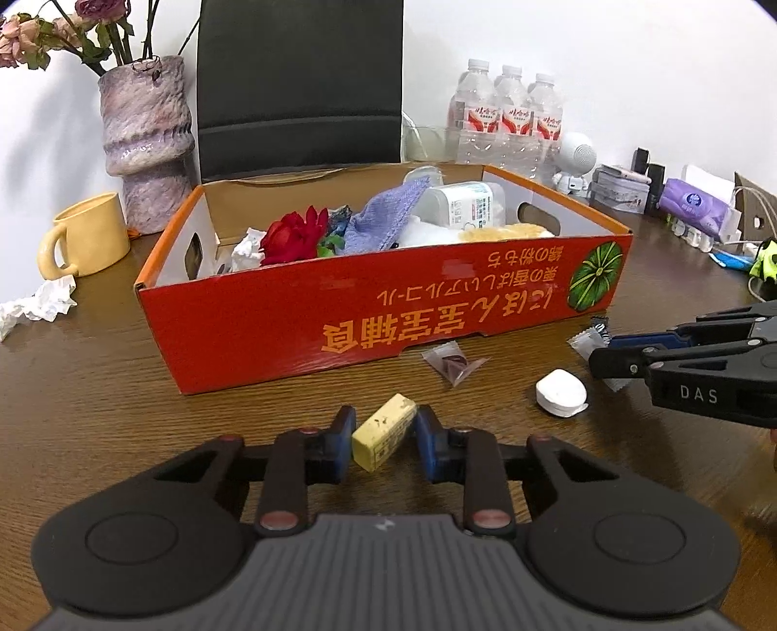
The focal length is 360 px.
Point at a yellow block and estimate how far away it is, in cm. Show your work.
Pixel: (385, 431)
Edges: (354, 461), (414, 401)
Span in the image = √((414 - 354)² + (461 - 401)²) = 85 px
True span ≈ 3.6 cm
Distance from the camera = focal length × true span / span in the image = 360 × 3.6 / 85 = 15.2 cm
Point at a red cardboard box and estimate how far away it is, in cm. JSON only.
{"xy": [388, 315], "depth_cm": 19.1}
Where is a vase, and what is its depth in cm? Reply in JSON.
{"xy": [145, 146], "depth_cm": 33.2}
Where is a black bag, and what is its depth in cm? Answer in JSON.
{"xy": [301, 87], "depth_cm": 35.4}
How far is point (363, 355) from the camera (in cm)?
20.4
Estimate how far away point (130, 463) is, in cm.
14.1
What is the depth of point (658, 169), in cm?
53.7
